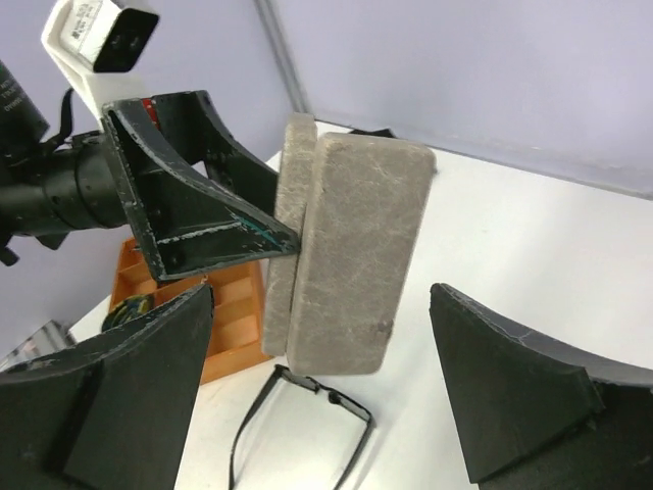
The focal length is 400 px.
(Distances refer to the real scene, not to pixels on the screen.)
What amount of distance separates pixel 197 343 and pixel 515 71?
25.10 inches

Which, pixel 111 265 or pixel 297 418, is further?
pixel 111 265

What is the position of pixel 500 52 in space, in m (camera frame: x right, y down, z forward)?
(0.259, -0.288, 0.587)

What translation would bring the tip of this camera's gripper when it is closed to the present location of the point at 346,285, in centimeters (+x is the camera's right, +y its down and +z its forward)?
(1.4, 0.6, 8.9)

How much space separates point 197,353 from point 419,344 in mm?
434

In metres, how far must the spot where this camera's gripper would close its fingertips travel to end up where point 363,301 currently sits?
0.101

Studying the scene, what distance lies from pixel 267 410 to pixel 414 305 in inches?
9.60

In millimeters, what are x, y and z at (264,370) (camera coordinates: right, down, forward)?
(-87, 174, 560)

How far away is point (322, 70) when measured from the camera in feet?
2.869

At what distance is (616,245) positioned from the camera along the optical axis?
0.533 meters

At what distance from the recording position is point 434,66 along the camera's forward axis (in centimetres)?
67.9

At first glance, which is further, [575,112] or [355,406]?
[575,112]

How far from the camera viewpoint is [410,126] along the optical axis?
0.814 meters

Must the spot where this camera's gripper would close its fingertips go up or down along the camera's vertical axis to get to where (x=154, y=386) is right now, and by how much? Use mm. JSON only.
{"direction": "down", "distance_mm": 18}

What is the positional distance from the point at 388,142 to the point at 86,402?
18.0cm

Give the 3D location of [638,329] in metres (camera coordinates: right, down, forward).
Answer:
(0.360, 0.096, 0.455)

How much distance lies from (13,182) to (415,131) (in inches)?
27.76

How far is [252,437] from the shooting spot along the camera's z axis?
0.500 metres

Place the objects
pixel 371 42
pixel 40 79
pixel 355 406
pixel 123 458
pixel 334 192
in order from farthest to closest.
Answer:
pixel 371 42
pixel 40 79
pixel 355 406
pixel 334 192
pixel 123 458

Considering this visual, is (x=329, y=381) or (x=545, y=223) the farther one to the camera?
(x=545, y=223)

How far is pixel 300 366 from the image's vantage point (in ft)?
0.857

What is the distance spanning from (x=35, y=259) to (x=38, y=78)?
0.998 ft

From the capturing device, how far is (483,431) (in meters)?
0.101

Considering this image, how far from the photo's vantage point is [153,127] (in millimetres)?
211

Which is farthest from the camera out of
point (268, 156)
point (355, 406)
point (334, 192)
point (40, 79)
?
point (268, 156)

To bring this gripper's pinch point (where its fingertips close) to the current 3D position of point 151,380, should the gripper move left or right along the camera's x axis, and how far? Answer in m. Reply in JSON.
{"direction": "left", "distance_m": 0.041}

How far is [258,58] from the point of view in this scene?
880mm
